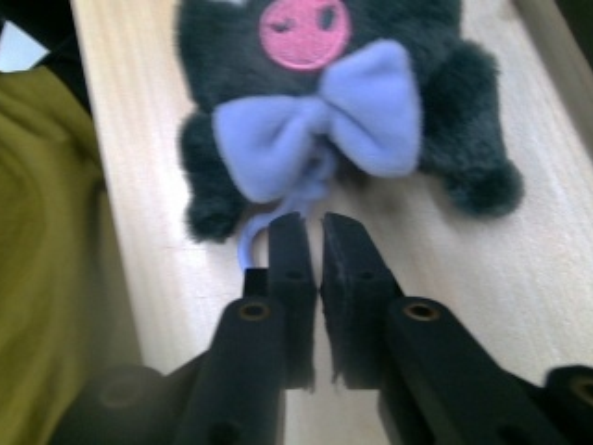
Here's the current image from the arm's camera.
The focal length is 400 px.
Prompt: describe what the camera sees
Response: A dark gripper points at a black plush toy with a pink snout and a lavender bow, lying on a light wood surface with olive-yellow fabric off to the left.

Prompt: Please report the distance between the lens and the surface at (93, 106).
Response: I'd say 167mm.

Prompt: camera to the lavender bow near (321, 127) distance pls
Response: That's 99mm.

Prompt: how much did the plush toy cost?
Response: I can't tell its price from the photo.

Prompt: Taking depth into account, what's the distance between the lavender bow near (321, 127) and the surface at (397, 106)?
Response: 18mm or so.

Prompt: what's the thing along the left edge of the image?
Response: Olive-yellow fabric

